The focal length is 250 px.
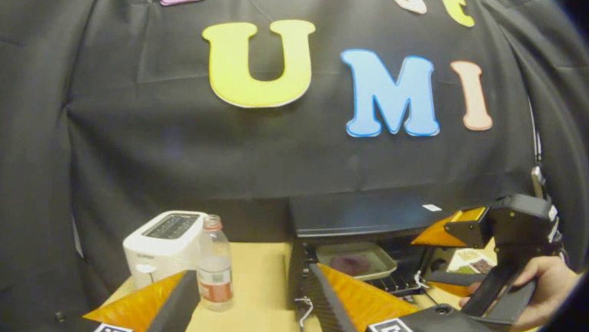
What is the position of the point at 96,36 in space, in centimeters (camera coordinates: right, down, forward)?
(-69.2, -55.3, 55.8)

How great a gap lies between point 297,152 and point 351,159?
0.568 ft

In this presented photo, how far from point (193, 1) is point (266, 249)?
0.988 metres

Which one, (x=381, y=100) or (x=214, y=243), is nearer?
(x=214, y=243)

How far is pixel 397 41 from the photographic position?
749mm

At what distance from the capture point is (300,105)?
28.26 inches

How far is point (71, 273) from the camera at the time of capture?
0.484 metres

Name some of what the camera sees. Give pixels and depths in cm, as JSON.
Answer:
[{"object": "small bottle", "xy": [216, 263], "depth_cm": 38.9}, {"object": "white toaster", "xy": [162, 246], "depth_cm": 37.7}, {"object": "black electric oven", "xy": [360, 214], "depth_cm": 48.9}]

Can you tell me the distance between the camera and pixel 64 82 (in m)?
0.492

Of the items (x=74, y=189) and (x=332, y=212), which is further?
(x=74, y=189)

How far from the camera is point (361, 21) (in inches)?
28.56

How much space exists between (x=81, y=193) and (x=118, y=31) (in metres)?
0.685

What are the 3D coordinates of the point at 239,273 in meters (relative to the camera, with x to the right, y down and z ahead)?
(-0.129, 0.316, 0.566)

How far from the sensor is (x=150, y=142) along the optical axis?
0.654 meters

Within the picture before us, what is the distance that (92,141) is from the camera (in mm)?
602

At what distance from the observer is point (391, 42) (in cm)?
74.6

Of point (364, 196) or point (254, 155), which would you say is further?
point (254, 155)

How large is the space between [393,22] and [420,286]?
960 millimetres
